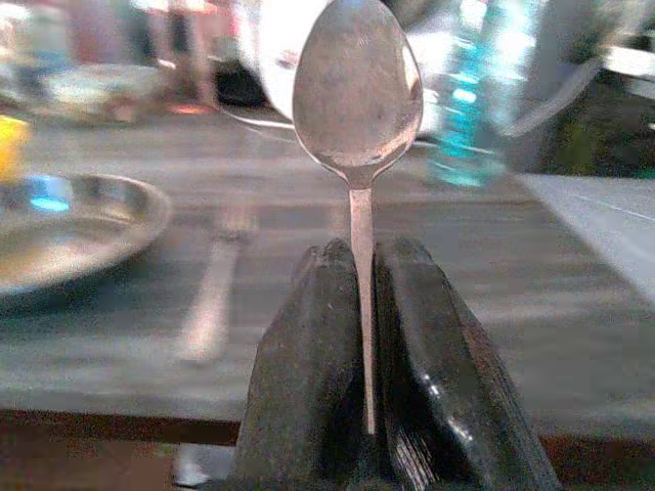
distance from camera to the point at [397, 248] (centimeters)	8.8
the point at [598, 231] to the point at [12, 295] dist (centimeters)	42.8
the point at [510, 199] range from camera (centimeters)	41.0
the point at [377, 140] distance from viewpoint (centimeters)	12.0
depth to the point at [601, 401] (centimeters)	19.7
